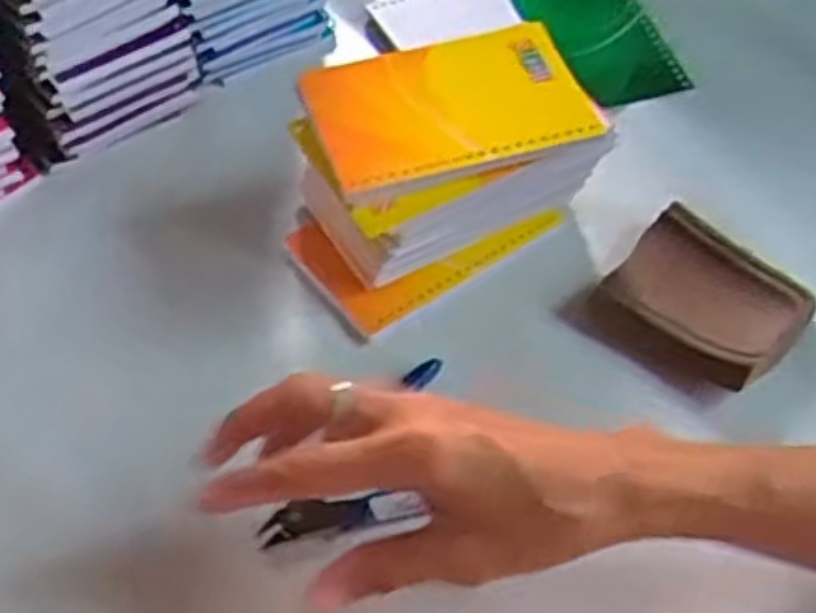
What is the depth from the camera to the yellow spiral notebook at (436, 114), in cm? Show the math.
Opposite edges: (317, 142), (570, 73)
Actual size across the line of sight: about 12.5 cm
Size in the image = sqrt((570 - 317)^2 + (142 - 73)^2) = 262 px
Focal length: about 1060 px
Depth = focal length * actual size / size in the image = 1060 * 12.5 / 262 = 50.6 cm
